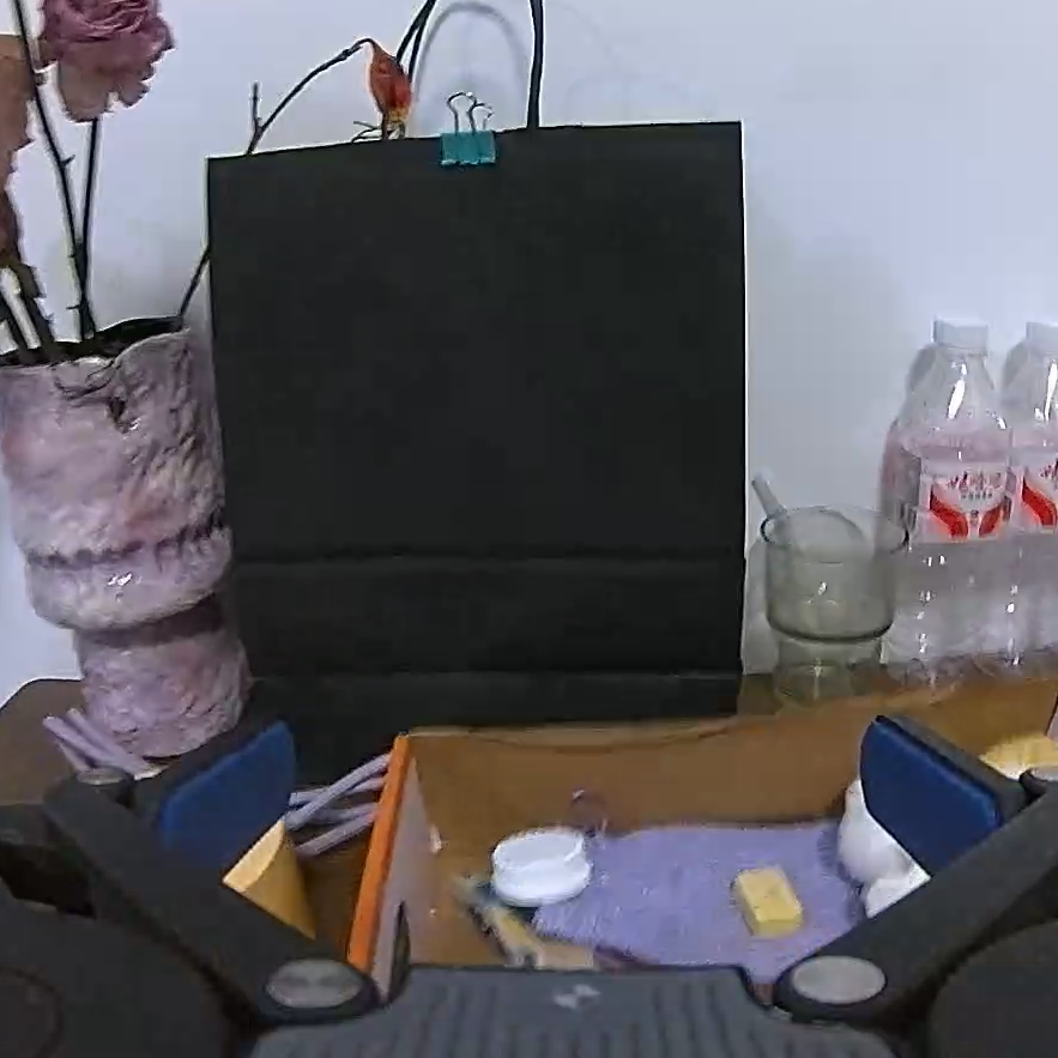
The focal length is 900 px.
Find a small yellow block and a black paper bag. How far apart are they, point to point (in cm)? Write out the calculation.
Small yellow block: at (767, 901), depth ≈ 34.5 cm
Black paper bag: at (477, 443), depth ≈ 41.0 cm
Offset in the image plane ≈ 23.2 cm
Depth offset = 41.0 - 34.5 = 6.5 cm
Total distance = √(offset in the image plane² + depth offset²) = √(23.2² + 6.5²) = 24.1 cm
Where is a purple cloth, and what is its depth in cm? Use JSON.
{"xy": [705, 881], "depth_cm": 36.1}
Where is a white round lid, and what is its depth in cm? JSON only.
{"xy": [539, 869], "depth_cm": 33.6}
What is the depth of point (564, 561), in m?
0.425
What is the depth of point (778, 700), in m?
0.521
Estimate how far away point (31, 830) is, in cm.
7.9
